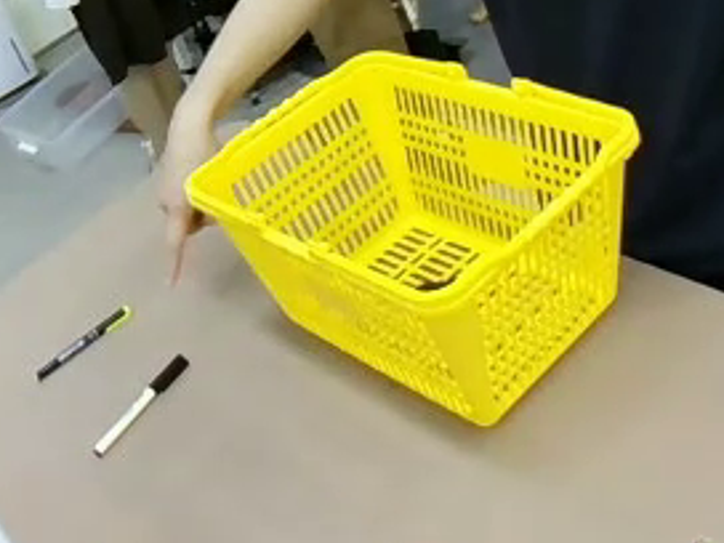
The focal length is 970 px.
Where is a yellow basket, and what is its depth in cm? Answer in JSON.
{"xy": [424, 214], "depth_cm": 103.5}
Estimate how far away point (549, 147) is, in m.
0.846
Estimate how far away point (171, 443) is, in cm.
89.5
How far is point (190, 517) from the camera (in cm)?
81.9
